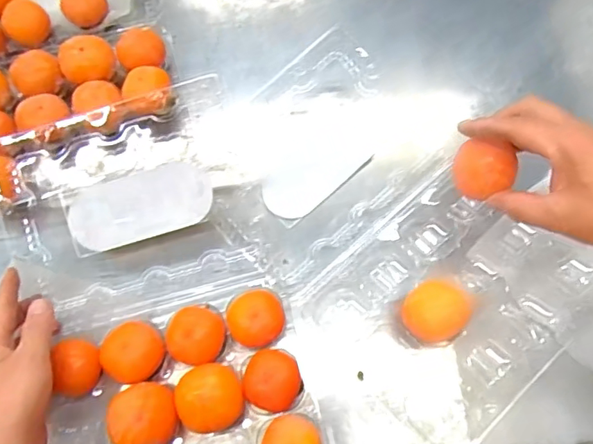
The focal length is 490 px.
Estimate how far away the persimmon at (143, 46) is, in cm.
55.4
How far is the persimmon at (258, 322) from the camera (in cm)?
45.5
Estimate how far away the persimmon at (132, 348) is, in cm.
43.7
